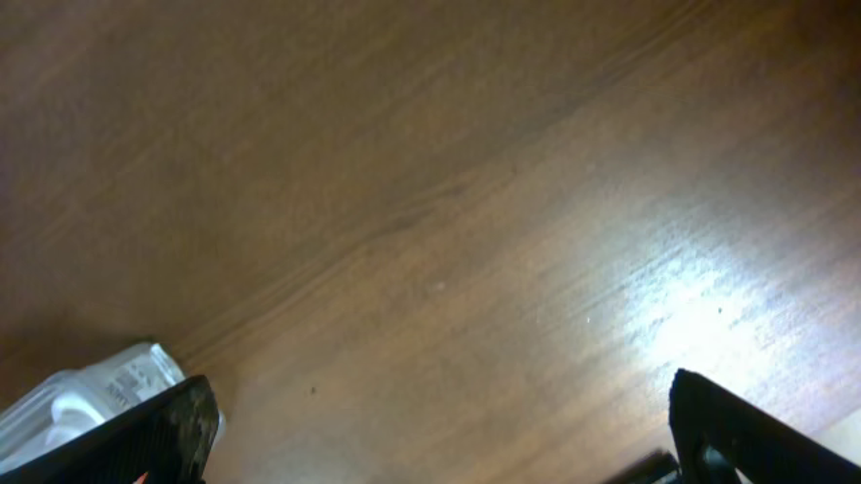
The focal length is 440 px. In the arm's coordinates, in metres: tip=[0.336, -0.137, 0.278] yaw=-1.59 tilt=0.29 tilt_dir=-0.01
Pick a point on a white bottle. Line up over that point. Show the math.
White bottle: at (82, 397)
Spot straight below the gripper: (429, 234)
Error right in the picture ≈ -0.242 m
Error up in the picture ≈ -0.105 m
Picture right, in the arm's axes = (cos(yaw), sin(yaw)) = (cos(-1.59), sin(-1.59)) = (-0.019, -1.000)
Picture up, in the arm's axes = (-sin(yaw), cos(yaw)) = (1.000, -0.019)
Move = error right · picture right + error up · picture up = -0.242 · (-0.019, -1.000) + (-0.105) · (1.000, -0.019) = (-0.100, 0.244) m
Target = tip + move = (0.336, -0.137) + (-0.100, 0.244) = (0.236, 0.107) m
Length of the move = √((-0.100)² + 0.244²) = 0.264 m
Lined up to begin with (within 0.02 m)? 0.264 ≥ 0.02, so no
